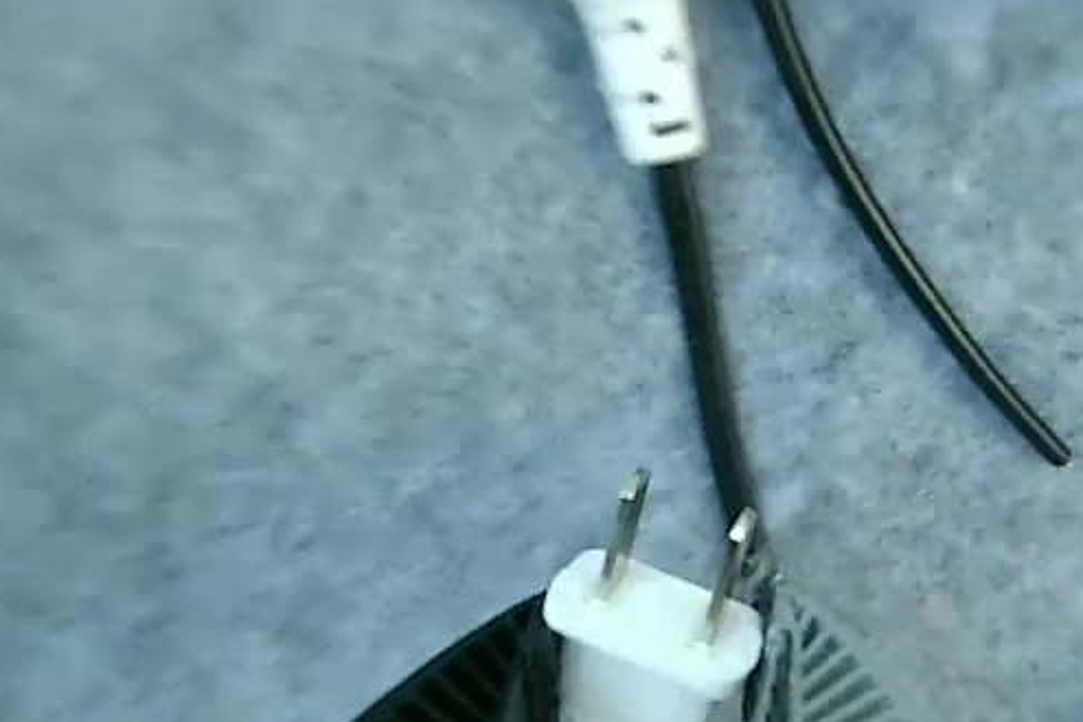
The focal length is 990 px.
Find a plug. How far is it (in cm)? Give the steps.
Location: (658, 648)
Edges: (549, 589), (710, 708)
Apparent size = √((710 − 549)² + (708 − 589)²) = 200 px
Actual size ≈ 2.4 cm
Distance = focal length × actual size / apparent size = 990 × 2.4 / 200 = 11.9 cm
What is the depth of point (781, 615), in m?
0.125
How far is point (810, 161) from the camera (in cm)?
12.6
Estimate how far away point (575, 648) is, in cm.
12.0
